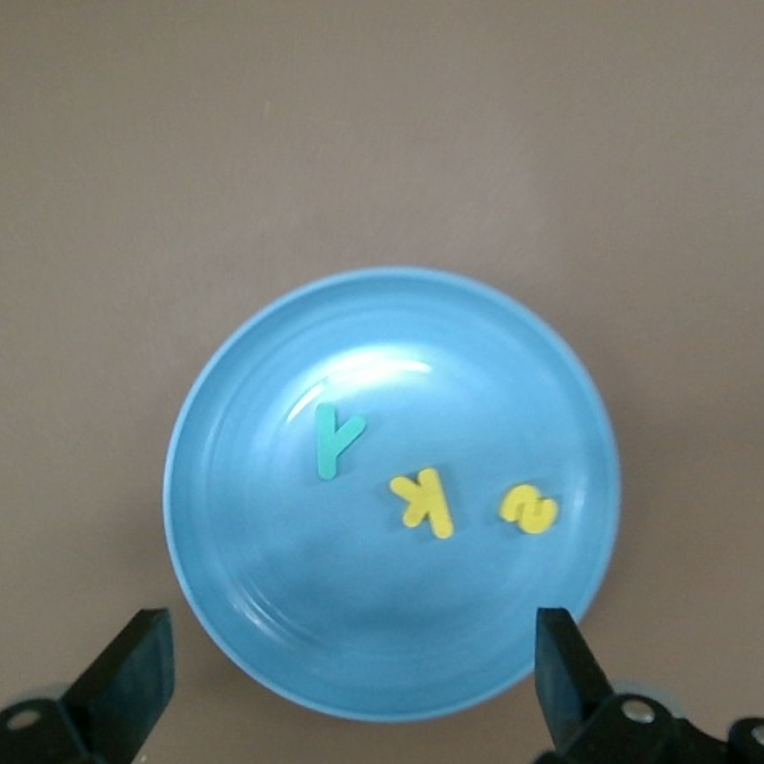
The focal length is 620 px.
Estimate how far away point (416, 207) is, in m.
0.291
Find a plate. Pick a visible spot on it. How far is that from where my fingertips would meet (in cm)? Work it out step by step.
Where the fingertips would meet: pixel (356, 622), depth: about 16.4 cm
Plate: pixel (231, 605), depth: about 27.0 cm
Forward = object depth - fingertip depth = 27.0 - 16.4 = 10.6 cm
Right of the fingertips: about -6.1 cm
Down from the fingertips: about 3.3 cm
Distance = sqrt(forward^2 + right^2 + down^2) = sqrt(10.6^2 + (-6.1)^2 + 3.3^2) = 12.7 cm
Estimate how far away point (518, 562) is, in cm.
28.8
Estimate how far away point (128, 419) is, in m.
0.281
